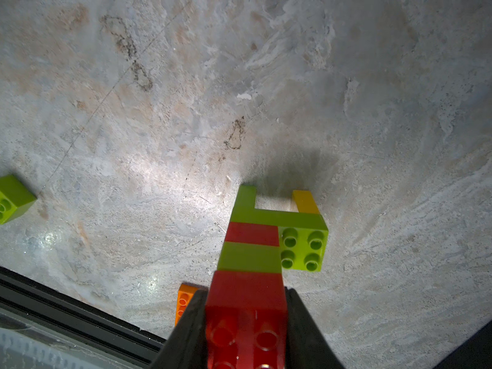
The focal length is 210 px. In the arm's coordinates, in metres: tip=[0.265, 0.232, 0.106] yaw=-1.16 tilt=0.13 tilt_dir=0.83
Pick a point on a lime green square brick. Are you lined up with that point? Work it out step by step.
Lime green square brick: at (3, 199)
Going straight down, the gripper lands at: (243, 300)
Offset right in the image: about -0.228 m
Offset up in the image: about 0.001 m
Image right, in the arm's axes = (cos(yaw), sin(yaw)) = (cos(-1.16), sin(-1.16)) = (0.399, -0.917)
Image up, in the arm's axes = (-sin(yaw), cos(yaw)) = (0.917, 0.399)
Move = offset right * image right + offset up * image up = -0.228 * (0.399, -0.917) + 0.001 * (0.917, 0.399) = (-0.090, 0.209) m
New position = tip + move = (0.265, 0.232) + (-0.090, 0.209) = (0.175, 0.441) m
Length of the move = sqrt((-0.090)^2 + 0.209^2) = 0.228 m
Lined up (within 0.02 m)? 0.228 >= 0.02, so no
